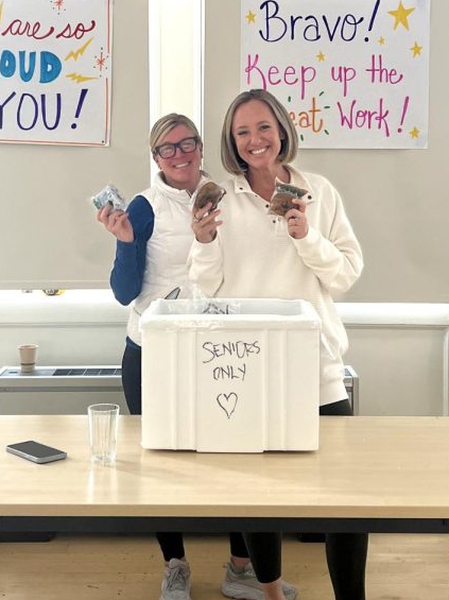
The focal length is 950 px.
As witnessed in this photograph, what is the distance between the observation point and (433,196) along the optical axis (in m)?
3.71

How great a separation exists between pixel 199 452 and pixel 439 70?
2.11 metres

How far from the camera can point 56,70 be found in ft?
11.9

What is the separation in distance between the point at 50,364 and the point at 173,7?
151 cm

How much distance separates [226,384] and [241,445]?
143 mm

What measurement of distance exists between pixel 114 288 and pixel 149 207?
0.28 meters

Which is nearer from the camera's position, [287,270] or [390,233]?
[287,270]

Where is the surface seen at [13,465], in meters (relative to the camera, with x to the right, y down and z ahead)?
(-0.46, 0.36, 2.11)

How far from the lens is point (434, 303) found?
3.78 meters

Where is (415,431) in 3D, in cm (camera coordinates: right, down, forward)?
(47, 32, 238)

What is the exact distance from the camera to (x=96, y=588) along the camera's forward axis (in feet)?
10.7

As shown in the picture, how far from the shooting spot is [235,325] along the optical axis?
210 centimetres

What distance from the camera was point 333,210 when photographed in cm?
260

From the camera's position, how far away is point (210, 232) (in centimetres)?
247

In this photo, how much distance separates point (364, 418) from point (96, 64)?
1864mm

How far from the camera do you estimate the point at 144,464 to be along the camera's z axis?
2114 millimetres

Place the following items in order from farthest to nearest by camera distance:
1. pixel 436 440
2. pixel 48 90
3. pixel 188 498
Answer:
1. pixel 48 90
2. pixel 436 440
3. pixel 188 498

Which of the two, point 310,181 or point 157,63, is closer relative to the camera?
point 310,181

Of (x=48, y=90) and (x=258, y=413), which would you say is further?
(x=48, y=90)

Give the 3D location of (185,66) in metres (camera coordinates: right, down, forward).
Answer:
(-0.16, -0.93, 3.70)

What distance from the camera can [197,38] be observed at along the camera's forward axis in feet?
12.0

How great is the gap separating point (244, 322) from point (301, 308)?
0.23 metres

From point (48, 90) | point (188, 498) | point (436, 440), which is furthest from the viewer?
point (48, 90)
